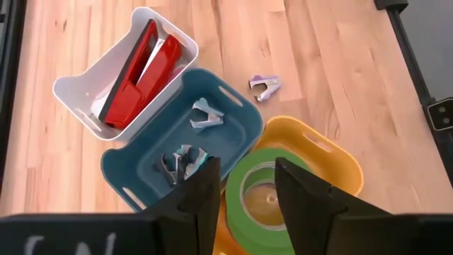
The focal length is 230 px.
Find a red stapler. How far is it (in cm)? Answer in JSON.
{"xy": [134, 92], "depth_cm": 33.1}
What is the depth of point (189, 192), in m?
0.07
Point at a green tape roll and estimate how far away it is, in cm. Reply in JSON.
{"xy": [263, 240], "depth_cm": 27.0}
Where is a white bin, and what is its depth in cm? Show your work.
Position in the image: (78, 89)
Endpoints: (81, 121), (175, 27)
Span in the image = sqrt((175 - 81)**2 + (121 - 27)**2) = 133 px
True span ~ 19.9 cm
Depth = focal length * true span / span in the image = 230 * 19.9 / 133 = 34.4 cm
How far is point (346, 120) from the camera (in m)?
0.39
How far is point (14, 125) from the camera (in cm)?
40.5
